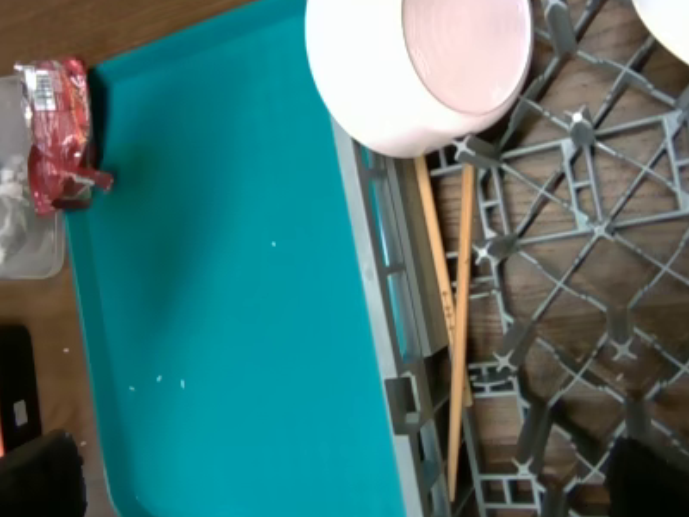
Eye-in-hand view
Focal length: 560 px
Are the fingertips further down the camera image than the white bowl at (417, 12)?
yes
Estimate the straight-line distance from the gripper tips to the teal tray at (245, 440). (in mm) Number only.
376
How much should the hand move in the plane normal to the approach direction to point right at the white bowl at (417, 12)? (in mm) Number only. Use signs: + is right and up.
29, 67
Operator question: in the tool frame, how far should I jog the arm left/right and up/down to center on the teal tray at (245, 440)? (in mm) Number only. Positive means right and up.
-82, -246
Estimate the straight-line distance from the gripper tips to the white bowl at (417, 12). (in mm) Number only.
200
